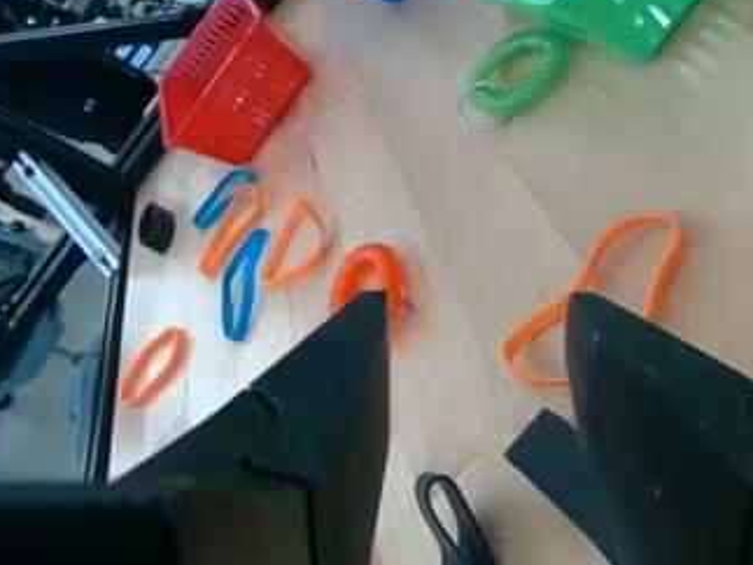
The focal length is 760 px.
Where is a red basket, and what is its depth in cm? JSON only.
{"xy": [236, 80], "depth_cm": 51.9}
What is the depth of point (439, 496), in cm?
25.6
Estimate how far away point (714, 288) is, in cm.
21.5
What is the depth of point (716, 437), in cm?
6.6
